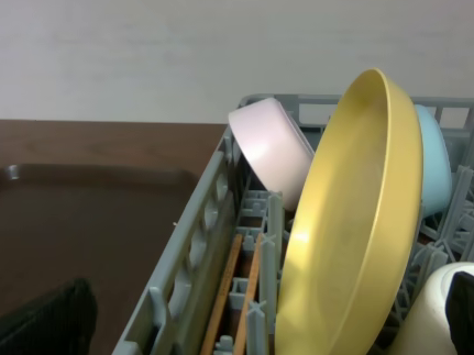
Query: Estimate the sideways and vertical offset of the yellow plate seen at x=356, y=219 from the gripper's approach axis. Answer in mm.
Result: The sideways and vertical offset from the gripper's axis to the yellow plate seen at x=356, y=219 is 62 millimeters right and 57 millimeters down.
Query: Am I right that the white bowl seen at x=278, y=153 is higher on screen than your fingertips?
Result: Yes.
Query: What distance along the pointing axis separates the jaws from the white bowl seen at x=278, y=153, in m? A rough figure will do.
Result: Something like 0.22 meters.
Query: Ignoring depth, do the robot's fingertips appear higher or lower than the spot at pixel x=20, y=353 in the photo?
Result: The robot's fingertips are higher in the photo.
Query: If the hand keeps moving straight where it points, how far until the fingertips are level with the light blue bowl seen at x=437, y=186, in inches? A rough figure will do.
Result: 8 inches.
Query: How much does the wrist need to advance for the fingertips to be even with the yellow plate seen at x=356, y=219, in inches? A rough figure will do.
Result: Looks like 5 inches.
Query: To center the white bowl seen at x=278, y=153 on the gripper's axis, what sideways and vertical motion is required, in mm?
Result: To line the gripper up with the white bowl seen at x=278, y=153 in its own frame, it should move 12 millimeters right and 41 millimeters down.
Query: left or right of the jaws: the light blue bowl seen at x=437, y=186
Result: I'm going with right.
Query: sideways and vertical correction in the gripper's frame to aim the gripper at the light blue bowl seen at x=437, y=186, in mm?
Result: The gripper should go 141 millimeters right and 58 millimeters down.
